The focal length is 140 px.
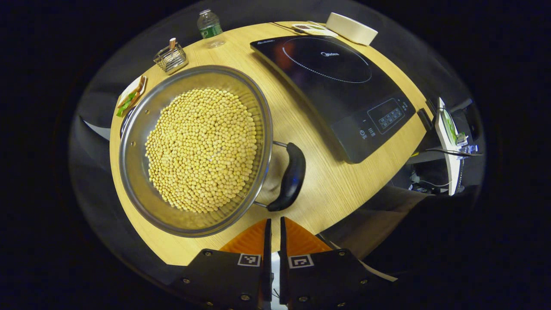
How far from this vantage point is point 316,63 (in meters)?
0.192

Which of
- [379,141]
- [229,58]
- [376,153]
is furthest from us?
[229,58]

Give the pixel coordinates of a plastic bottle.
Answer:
(209, 26)

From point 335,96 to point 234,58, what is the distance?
0.289m

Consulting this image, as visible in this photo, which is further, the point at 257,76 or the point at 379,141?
the point at 257,76

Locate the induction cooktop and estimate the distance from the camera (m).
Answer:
[340,86], 0.183 m

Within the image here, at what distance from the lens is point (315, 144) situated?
0.727 feet

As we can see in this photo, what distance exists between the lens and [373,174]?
0.696 feet

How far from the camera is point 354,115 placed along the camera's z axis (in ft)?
0.579

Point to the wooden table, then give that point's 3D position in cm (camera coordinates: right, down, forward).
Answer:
(327, 185), at (8.8, 5.2, 21.2)

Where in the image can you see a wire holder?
(171, 58)

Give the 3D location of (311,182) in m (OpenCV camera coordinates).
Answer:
(0.059, 0.046, 0.213)

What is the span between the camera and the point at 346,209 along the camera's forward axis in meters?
0.206

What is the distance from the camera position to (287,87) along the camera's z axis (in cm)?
23.6

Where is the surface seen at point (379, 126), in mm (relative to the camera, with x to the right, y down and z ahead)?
(174, -58, 173)

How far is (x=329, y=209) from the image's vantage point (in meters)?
0.207

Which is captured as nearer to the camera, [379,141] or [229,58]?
[379,141]

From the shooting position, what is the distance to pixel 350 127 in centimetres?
17.5

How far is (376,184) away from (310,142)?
0.542 feet

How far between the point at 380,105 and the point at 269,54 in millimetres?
239

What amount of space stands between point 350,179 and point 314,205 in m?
0.083

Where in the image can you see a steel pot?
(142, 181)
